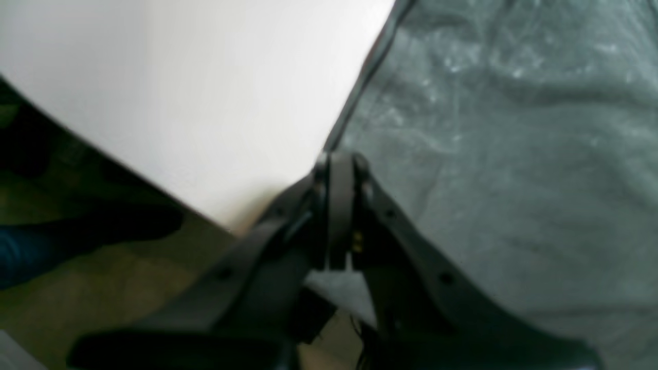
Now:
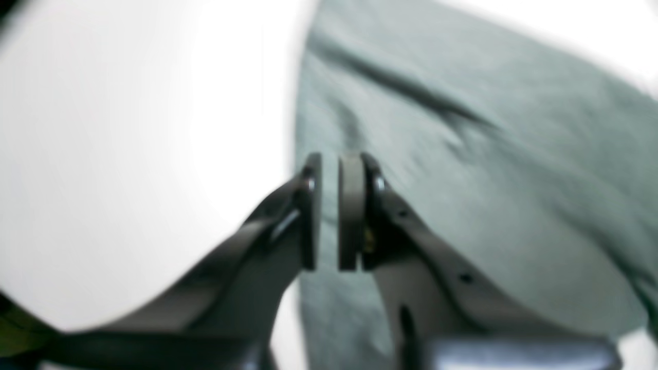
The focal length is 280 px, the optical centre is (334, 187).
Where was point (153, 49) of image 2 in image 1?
out of view
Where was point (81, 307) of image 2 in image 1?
[205, 179]
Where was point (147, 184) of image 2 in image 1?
[308, 17]
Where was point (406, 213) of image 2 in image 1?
on the gripper
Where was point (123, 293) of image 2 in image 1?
[260, 172]
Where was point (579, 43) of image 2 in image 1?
out of view
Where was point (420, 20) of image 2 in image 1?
out of view
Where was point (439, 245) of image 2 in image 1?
on the gripper
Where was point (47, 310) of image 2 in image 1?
[159, 173]
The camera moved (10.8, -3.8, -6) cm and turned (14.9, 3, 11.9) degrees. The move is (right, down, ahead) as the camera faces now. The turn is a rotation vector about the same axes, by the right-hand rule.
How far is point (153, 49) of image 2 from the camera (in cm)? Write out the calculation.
Same point in image 1: out of view, so can't triangulate
Depth ~ 22.8 cm
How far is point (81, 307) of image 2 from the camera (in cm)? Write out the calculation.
Same point in image 1: (205, 179)
Lens distortion: small
Without the rotation = (205, 179) rotated by (-14.9, -3, -11.9) degrees = (190, 284)
Parallax in x = 190 - 81 = 109 px
Pixels from centre = 190 - 334 = -144 px
Depth = (focal length * move right - pixels from centre * move ahead) / parallax = (280 * 10.8 - (-144) * (-6)) / 109 = (3024 - 864) / 109 = 2160 / 109 = 19.8 cm
